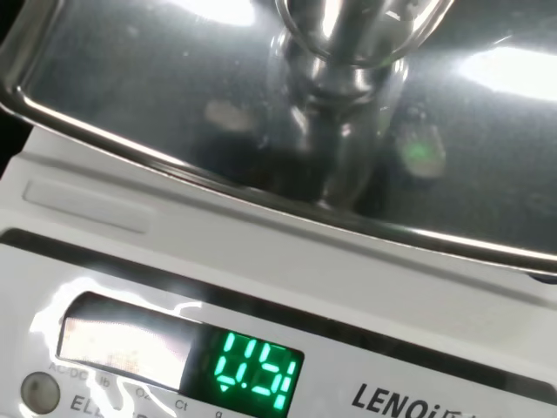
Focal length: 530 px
- Can you tell how far the spot at pixel 306,374 is from the camera? Answer in cm. No need to be exact.
- 17 centimetres
- Straight-line distance, the spot at pixel 306,374 to the spot at pixel 473,62? Answer in cm. No need to be exact.
- 11 centimetres
- need distance the spot at pixel 290,394 to the spot at pixel 91,89
Answer in cm. No need to be exact.
- 11 centimetres
- Work out how far the spot at pixel 111,96 is from the camera's viewpoint. Answer in cm. No need to be exact.
- 16 centimetres
- need distance the spot at pixel 111,96 to the spot at pixel 14,386
Answer in cm. No need to be exact.
- 10 centimetres
- How much distance separates the camera from the spot at pixel 91,89? Answer in cm. No need to be exact.
- 16 centimetres
- Give me the depth of the spot at pixel 424,131. Answer in cm. No need to be exact.
- 16 centimetres
